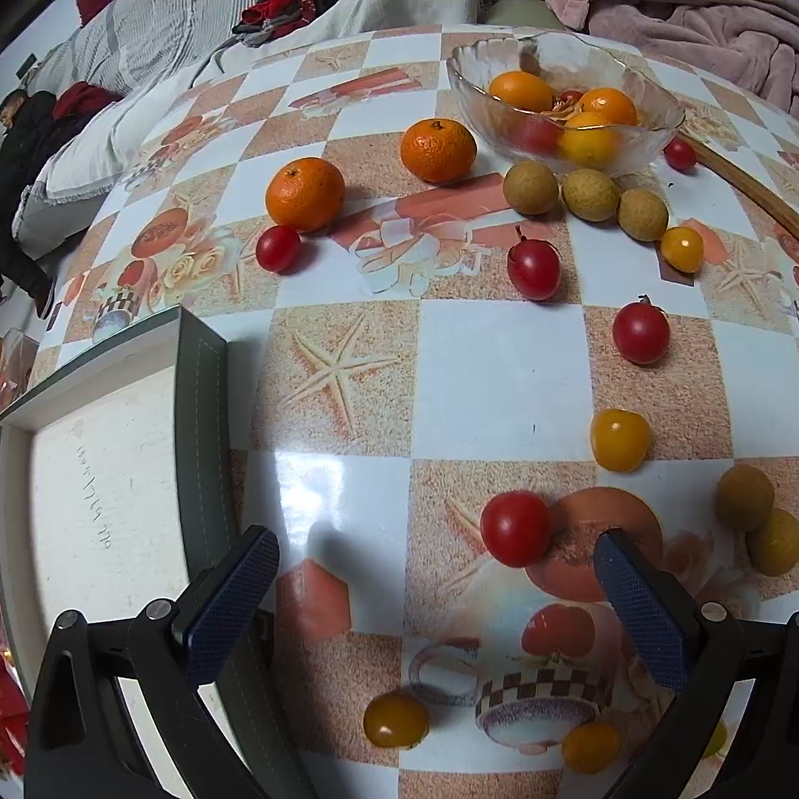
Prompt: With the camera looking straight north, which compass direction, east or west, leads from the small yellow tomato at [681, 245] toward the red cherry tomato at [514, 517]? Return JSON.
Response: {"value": "west"}

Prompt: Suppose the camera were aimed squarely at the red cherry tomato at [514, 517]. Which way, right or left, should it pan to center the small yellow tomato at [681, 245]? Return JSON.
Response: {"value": "right"}

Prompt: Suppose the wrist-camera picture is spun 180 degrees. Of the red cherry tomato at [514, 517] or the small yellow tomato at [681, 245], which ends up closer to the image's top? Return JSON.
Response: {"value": "the red cherry tomato"}

